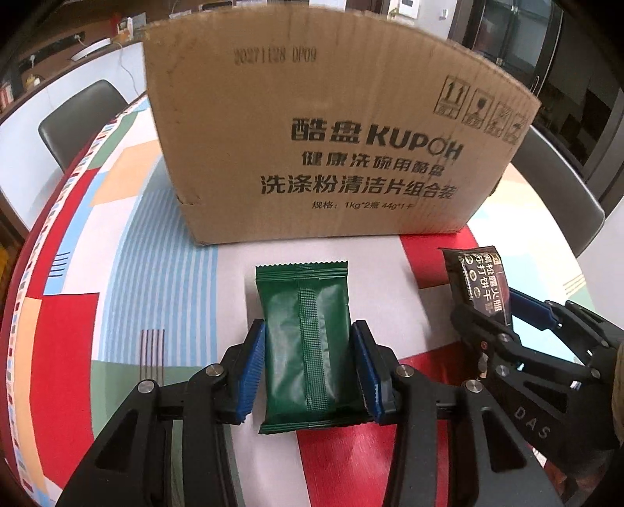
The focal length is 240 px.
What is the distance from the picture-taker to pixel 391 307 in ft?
0.502

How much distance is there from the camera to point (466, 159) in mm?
116

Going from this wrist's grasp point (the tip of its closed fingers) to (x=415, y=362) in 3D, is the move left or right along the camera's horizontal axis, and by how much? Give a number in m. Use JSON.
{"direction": "right", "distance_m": 0.068}

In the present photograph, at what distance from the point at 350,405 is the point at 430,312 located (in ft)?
0.320

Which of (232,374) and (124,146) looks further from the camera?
(124,146)

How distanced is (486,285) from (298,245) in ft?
0.433

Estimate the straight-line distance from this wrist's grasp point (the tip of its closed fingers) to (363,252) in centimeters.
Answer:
7.4

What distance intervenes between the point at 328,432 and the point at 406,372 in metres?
0.070

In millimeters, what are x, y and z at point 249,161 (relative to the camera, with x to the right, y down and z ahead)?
(-29, -51, 107)

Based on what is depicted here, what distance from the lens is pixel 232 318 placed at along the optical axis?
0.458 feet

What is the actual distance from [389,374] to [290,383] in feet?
0.144

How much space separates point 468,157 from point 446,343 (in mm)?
125

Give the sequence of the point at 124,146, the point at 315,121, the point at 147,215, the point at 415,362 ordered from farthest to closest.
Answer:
the point at 124,146
the point at 147,215
the point at 415,362
the point at 315,121

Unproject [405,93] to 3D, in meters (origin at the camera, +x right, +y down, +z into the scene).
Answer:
(0.043, -0.078, 0.081)

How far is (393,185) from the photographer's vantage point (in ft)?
0.438

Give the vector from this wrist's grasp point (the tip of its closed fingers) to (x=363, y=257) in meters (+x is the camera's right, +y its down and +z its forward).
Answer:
(0.040, -0.040, 0.041)

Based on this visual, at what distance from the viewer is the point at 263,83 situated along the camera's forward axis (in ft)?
0.244

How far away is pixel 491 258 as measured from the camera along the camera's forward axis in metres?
0.126

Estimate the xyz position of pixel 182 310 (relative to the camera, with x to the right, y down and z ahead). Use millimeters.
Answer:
(-82, 29, 138)

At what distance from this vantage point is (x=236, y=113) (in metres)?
0.084

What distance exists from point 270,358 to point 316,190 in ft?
0.300

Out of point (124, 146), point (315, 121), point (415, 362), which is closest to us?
point (315, 121)

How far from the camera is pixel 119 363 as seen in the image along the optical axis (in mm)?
112

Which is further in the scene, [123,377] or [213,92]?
[123,377]

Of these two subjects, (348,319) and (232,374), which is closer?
(232,374)

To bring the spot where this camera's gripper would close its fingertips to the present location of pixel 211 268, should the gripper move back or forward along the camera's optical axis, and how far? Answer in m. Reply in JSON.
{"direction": "forward", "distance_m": 0.026}

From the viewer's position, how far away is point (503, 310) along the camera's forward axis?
11.7 centimetres
